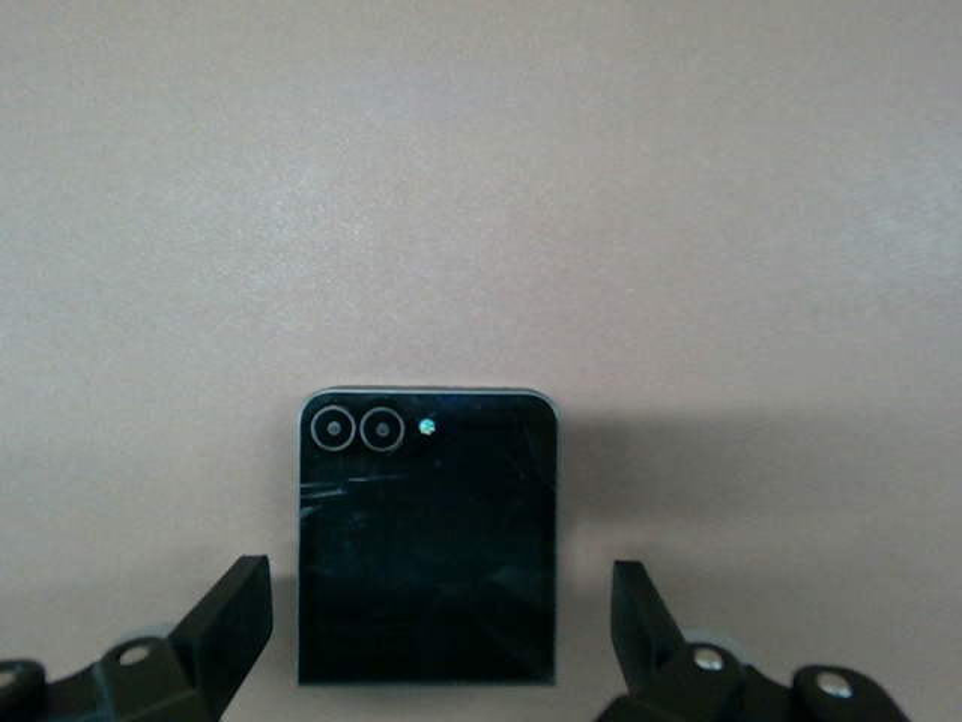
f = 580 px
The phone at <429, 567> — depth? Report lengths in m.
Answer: 0.164 meters
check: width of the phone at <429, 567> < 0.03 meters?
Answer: nope
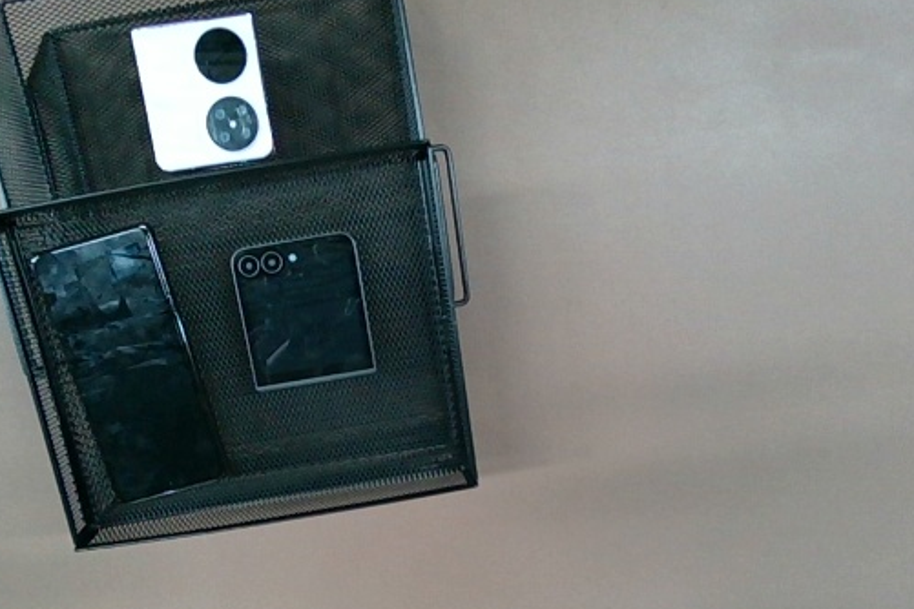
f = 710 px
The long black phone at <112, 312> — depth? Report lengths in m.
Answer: 0.408 meters
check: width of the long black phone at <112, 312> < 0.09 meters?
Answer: yep
